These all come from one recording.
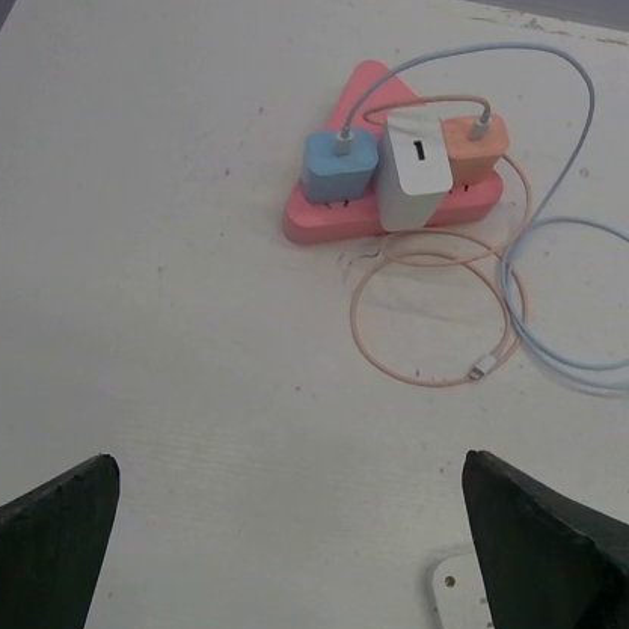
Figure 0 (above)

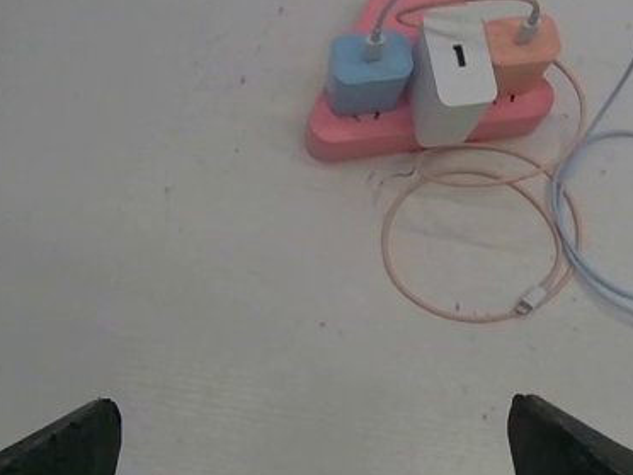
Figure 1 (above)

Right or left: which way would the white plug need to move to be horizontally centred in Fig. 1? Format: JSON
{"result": "left"}
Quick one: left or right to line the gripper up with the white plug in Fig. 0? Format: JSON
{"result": "right"}
